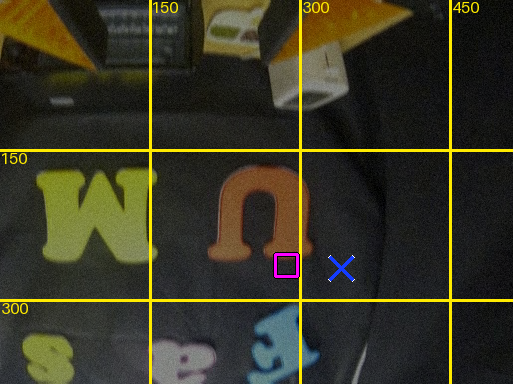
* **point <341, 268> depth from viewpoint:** 93.6 cm
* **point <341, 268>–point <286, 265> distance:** 17.7 cm
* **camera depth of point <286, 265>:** 94.0 cm
